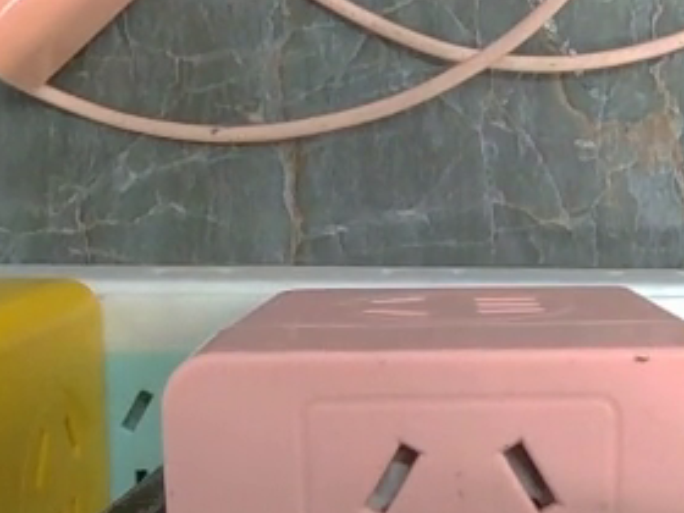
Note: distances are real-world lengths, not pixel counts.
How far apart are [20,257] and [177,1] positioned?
5.8 cm

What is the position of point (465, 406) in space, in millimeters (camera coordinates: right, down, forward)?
(12, 15, 101)

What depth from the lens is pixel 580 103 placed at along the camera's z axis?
0.663 feet

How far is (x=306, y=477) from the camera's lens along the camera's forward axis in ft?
0.339

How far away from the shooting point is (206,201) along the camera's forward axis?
0.210 m

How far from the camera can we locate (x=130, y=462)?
0.193 meters

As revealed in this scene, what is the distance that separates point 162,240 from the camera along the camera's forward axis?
211 mm

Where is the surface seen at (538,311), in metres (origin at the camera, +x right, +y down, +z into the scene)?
(0.024, 0.007, 0.126)

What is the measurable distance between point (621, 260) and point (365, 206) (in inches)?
2.02

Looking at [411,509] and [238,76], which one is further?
[238,76]

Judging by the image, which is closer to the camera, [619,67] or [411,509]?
[411,509]

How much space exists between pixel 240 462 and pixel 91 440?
0.085 metres

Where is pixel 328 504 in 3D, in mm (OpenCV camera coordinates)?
(-1, 24, 103)

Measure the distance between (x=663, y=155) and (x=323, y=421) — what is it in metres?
0.123

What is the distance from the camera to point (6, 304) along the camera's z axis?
0.158m

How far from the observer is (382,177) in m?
0.207

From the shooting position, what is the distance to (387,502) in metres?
0.104

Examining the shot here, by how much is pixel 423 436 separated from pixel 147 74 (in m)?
0.127

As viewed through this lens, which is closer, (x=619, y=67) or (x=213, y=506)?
(x=213, y=506)

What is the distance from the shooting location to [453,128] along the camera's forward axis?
0.204 m

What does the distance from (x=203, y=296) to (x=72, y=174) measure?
1.64 inches
